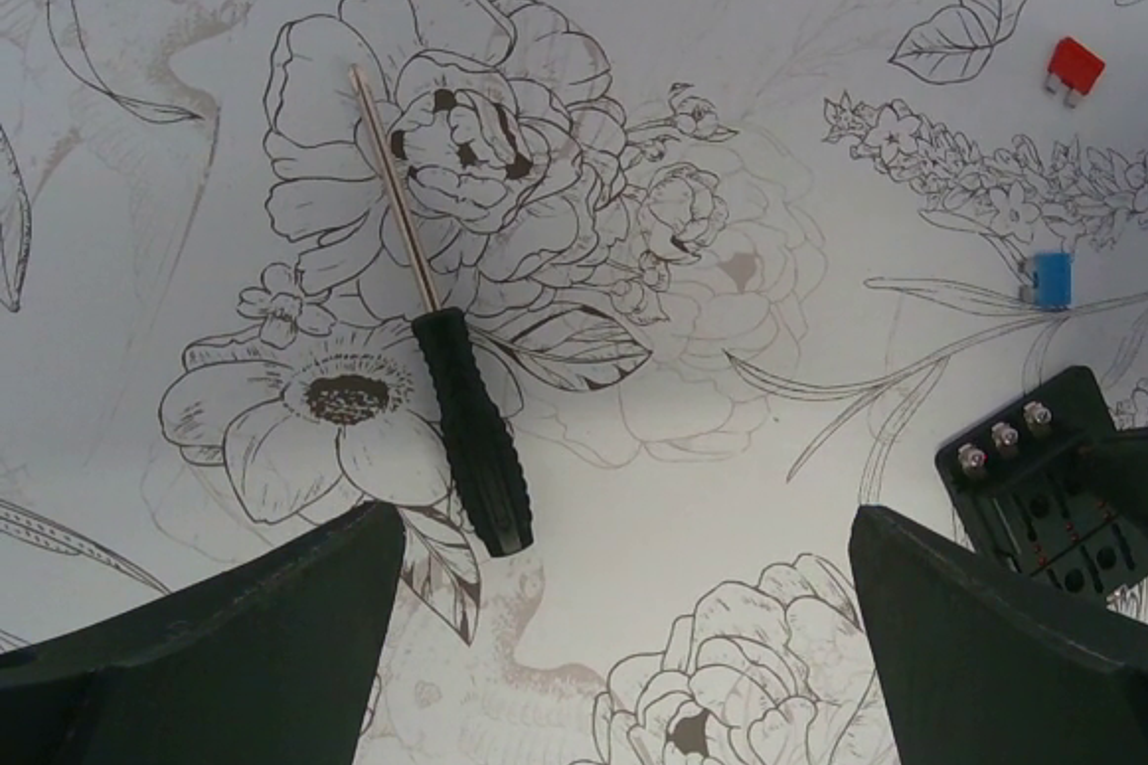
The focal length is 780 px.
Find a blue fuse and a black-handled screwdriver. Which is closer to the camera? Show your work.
Blue fuse: pixel (1048, 269), depth: about 27.7 cm
Black-handled screwdriver: pixel (489, 481), depth: about 22.3 cm
Compare the depths: 22.3 < 27.7
Answer: black-handled screwdriver
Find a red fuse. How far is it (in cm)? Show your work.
Location: (1077, 68)
Edge pixels: (1052, 58), (1092, 88)
Apparent size = sqrt((1092 - 1052)^2 + (88 - 58)^2) = 50 px
Real size: about 1.8 cm
Depth = focal length * real size / apparent size = 780 * 1.8 / 50 = 28.1 cm
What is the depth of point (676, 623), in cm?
25.3
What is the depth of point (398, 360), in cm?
22.9
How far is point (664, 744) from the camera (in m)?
0.254
